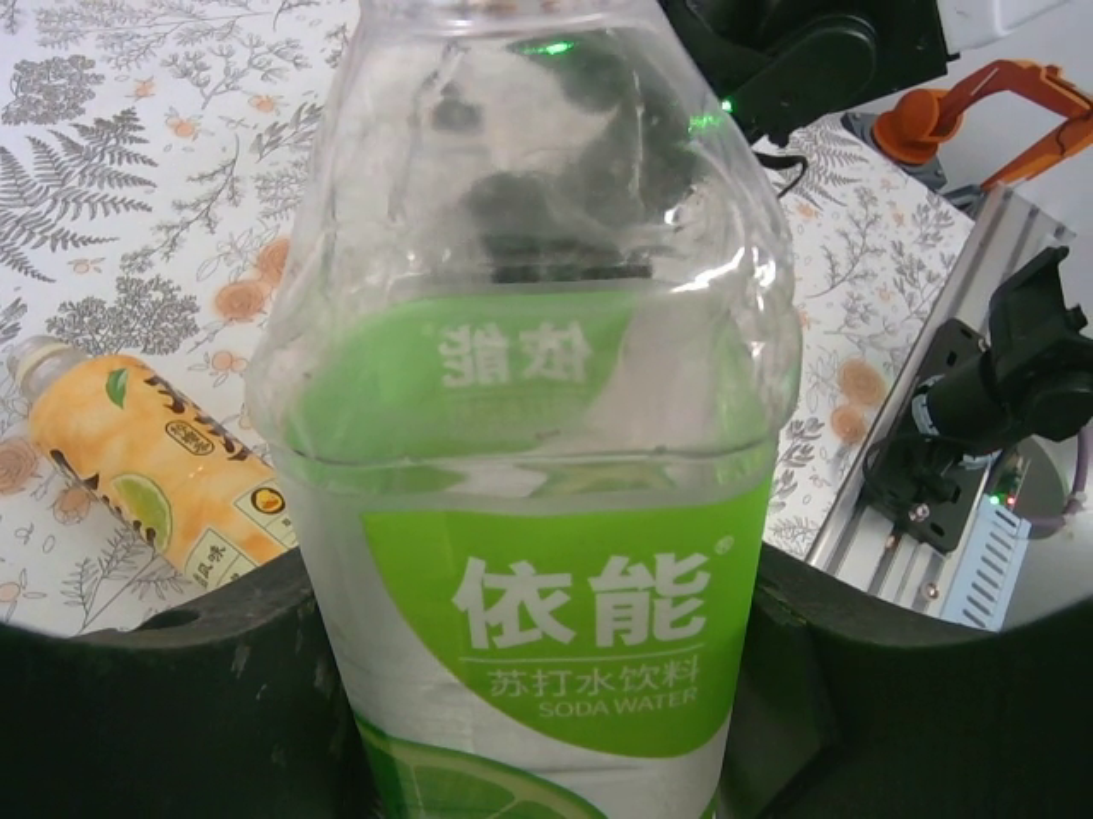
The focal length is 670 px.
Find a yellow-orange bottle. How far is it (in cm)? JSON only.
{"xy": [115, 427], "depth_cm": 29.7}
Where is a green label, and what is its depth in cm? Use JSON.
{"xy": [593, 623], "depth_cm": 8.0}
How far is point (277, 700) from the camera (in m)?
0.074
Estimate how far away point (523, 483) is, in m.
0.073
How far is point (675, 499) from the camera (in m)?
0.074
